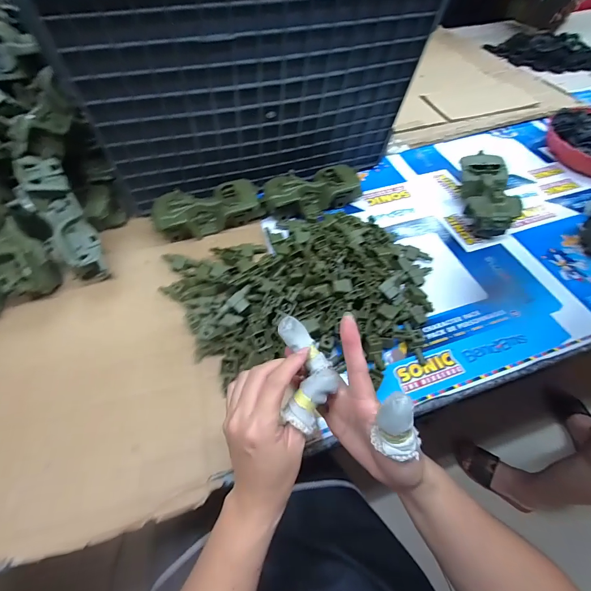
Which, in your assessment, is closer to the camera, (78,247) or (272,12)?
(272,12)

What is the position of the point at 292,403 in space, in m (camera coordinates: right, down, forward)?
(-0.002, 0.087, 0.266)

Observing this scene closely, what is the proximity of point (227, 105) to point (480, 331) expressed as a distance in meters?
0.478

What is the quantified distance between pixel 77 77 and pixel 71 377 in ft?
1.188

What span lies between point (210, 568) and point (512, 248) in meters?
0.606

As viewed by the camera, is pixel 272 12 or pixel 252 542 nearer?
pixel 252 542

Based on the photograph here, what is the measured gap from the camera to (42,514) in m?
0.344

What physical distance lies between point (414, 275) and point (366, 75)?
306mm

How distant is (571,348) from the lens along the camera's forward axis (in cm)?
45.0

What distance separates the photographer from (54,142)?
504 millimetres

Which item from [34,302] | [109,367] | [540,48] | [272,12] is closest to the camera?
[272,12]

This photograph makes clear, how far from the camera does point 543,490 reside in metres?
0.932

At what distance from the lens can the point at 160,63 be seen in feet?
1.293

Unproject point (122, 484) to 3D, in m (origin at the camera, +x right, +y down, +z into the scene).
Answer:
(-0.189, 0.207, 0.362)

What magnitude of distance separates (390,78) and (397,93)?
3.8cm

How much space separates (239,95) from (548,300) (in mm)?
544

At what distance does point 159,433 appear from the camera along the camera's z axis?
0.393 meters

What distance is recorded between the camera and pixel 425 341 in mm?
468

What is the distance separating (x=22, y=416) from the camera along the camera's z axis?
0.402 m

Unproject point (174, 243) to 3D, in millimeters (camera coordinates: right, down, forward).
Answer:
(-207, -89, 564)

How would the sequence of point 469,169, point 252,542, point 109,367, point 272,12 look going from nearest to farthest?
point 252,542 → point 272,12 → point 109,367 → point 469,169

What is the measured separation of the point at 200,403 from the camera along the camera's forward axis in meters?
0.413

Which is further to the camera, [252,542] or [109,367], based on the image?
[109,367]
